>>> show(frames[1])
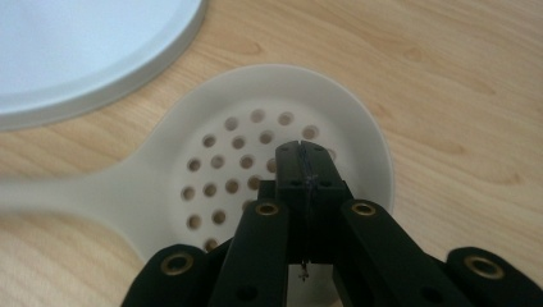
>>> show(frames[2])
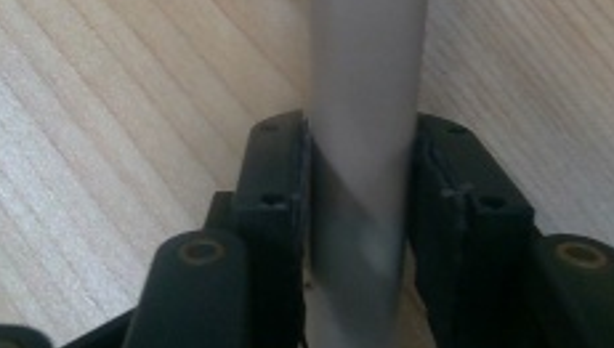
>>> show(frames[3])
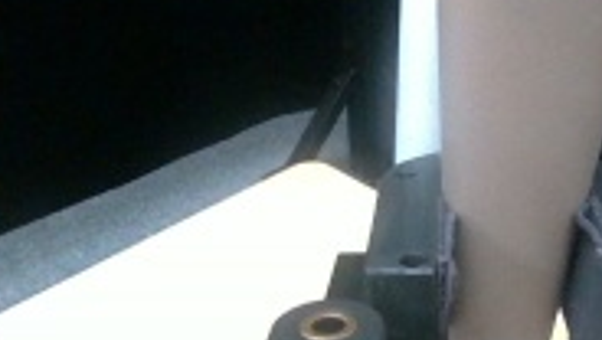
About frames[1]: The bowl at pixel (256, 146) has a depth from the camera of 0.133 m.
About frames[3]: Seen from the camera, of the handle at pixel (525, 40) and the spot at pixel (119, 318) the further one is the spot at pixel (119, 318).
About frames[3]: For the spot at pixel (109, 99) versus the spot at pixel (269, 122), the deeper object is the spot at pixel (269, 122).
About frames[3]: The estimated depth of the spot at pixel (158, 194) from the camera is 1.756 m.
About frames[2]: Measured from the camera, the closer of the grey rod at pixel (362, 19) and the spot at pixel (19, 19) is the grey rod at pixel (362, 19).
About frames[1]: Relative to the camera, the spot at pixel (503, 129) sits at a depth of 0.173 m.
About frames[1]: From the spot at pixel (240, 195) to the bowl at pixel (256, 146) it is 0.027 m.
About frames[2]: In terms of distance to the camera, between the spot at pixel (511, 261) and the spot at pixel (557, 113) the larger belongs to the spot at pixel (557, 113).
